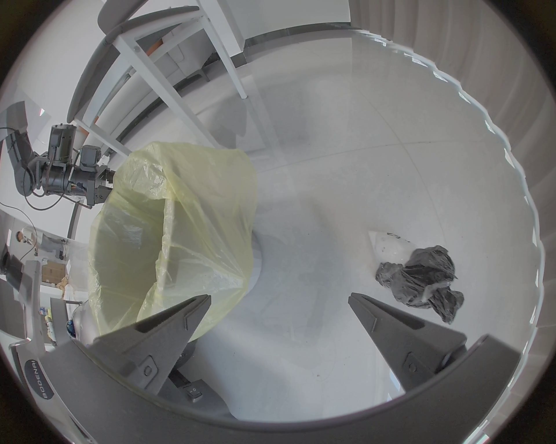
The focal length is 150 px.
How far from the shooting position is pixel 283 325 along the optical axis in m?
0.266

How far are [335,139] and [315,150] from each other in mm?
67

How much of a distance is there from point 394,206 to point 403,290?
0.640 feet

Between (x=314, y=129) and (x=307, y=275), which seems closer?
(x=307, y=275)

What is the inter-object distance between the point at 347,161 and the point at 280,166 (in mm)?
168

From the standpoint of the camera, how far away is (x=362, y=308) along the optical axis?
74 millimetres

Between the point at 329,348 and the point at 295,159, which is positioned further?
the point at 295,159

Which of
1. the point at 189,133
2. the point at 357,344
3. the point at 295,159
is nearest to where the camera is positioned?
the point at 357,344

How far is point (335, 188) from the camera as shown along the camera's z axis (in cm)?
31.6

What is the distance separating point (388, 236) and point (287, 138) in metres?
0.358

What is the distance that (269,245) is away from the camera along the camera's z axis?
321mm

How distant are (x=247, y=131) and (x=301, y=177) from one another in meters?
0.277

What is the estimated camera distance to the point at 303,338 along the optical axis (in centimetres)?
24.9

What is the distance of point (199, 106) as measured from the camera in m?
0.655

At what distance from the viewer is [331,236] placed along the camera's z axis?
11.51 inches

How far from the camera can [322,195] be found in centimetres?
32.0

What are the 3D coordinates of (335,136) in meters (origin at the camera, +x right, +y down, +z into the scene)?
(0.156, -0.233, 0.356)

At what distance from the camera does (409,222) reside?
0.253 m

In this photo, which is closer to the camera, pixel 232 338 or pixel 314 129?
pixel 232 338

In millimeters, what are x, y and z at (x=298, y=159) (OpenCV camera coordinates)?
(54, -162, 364)

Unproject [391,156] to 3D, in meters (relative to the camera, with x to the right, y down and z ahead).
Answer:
(0.283, -0.165, 0.300)

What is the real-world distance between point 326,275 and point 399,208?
8.37 inches

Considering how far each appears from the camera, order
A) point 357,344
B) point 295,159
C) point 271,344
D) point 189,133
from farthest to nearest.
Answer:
point 189,133, point 295,159, point 271,344, point 357,344
